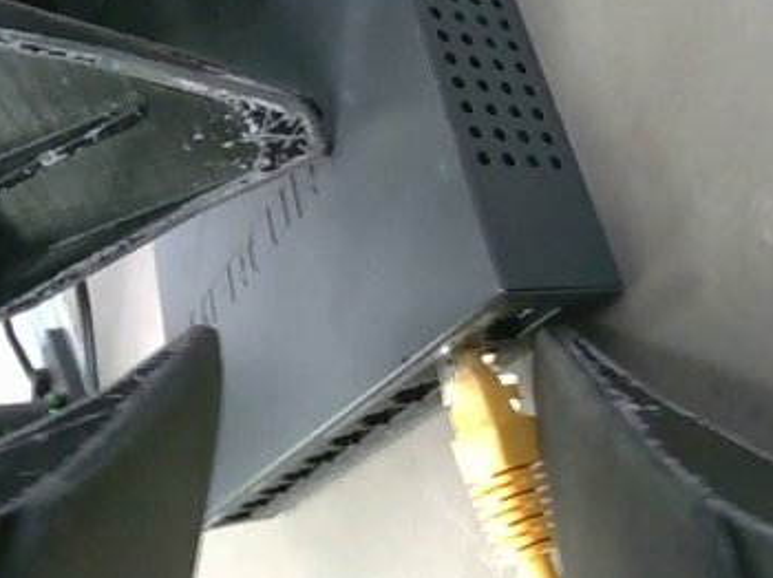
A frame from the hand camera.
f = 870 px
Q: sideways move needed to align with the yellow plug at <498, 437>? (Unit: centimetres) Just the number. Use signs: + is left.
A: -2.0
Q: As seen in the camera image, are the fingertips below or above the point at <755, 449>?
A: above
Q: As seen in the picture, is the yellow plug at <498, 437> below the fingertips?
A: yes
